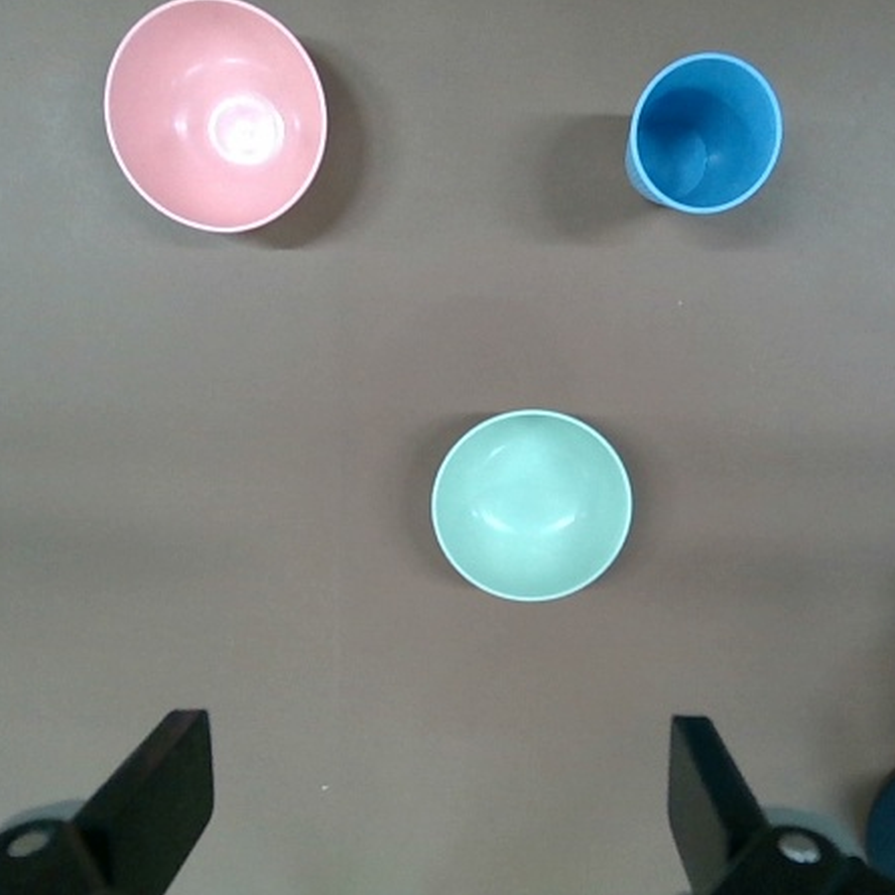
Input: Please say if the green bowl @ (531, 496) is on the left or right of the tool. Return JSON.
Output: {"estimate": "right"}
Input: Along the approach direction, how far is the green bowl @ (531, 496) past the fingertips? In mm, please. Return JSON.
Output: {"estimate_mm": 417}
